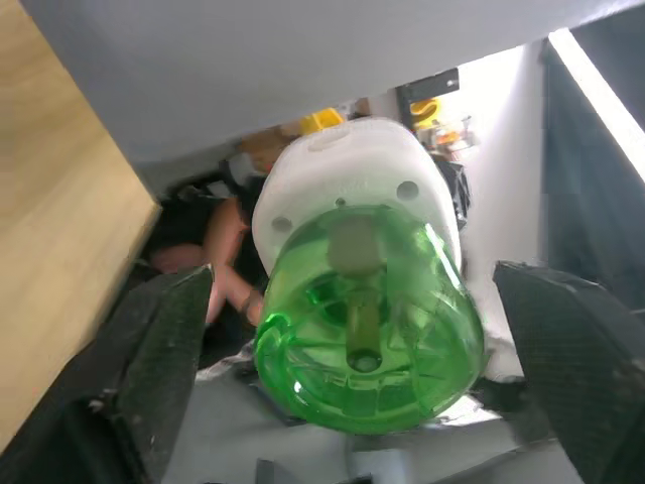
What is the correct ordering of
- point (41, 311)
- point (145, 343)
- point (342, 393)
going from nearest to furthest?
point (145, 343) → point (342, 393) → point (41, 311)

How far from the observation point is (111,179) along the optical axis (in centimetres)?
42.4

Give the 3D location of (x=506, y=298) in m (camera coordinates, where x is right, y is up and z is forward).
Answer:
(0.040, -0.012, 0.085)

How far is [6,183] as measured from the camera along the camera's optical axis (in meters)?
0.302

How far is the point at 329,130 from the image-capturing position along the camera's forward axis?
4.71 inches

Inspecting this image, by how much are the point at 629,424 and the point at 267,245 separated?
92mm

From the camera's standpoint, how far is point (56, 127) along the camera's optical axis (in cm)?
37.2

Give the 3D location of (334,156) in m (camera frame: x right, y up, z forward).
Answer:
(0.003, 0.022, 0.103)

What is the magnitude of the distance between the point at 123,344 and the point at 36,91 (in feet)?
1.342

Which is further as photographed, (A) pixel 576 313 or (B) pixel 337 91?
(B) pixel 337 91

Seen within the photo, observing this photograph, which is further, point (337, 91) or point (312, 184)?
point (337, 91)

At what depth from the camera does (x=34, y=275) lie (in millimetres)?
297

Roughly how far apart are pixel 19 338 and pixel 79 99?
10.54 inches

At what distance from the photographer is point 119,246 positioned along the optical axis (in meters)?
0.402

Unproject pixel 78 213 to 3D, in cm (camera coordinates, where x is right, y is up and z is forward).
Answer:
(-22.6, 2.6, 36.1)

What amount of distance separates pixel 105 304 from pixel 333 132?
325 mm

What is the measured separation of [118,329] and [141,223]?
1.381 feet

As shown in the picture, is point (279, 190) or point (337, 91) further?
point (337, 91)

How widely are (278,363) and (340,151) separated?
0.055 meters

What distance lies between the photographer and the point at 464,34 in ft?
2.098

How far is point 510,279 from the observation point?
0.084 meters

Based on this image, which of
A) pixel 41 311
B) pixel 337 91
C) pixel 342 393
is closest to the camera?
pixel 342 393

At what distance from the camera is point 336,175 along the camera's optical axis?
10.4cm
